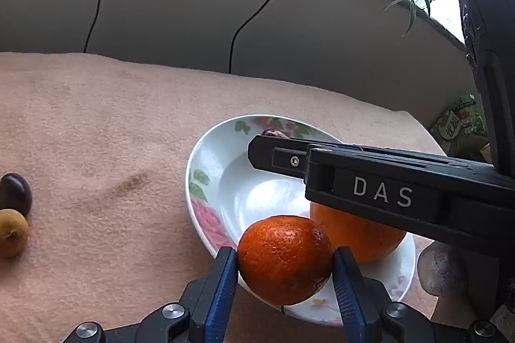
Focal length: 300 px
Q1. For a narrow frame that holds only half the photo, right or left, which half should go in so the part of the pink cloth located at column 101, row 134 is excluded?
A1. Right.

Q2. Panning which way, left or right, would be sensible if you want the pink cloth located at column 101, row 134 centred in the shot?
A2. Left.

